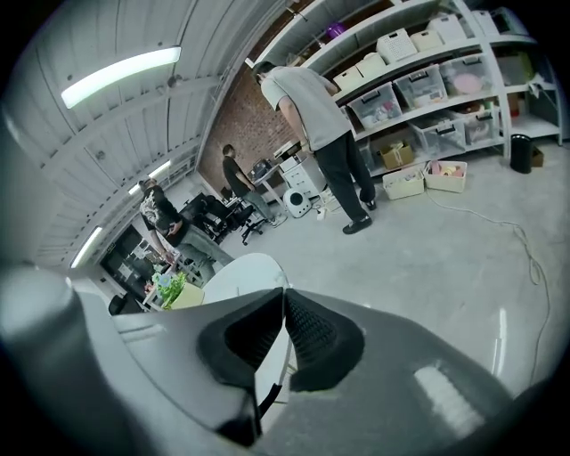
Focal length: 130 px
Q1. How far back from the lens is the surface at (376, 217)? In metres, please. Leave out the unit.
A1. 1.02

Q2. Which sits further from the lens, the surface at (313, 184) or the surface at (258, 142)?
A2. surface at (258, 142)

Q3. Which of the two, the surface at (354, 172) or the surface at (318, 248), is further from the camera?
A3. surface at (318, 248)

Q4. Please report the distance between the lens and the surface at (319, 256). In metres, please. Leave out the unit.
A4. 1.13

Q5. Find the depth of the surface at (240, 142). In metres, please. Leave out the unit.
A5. 2.59

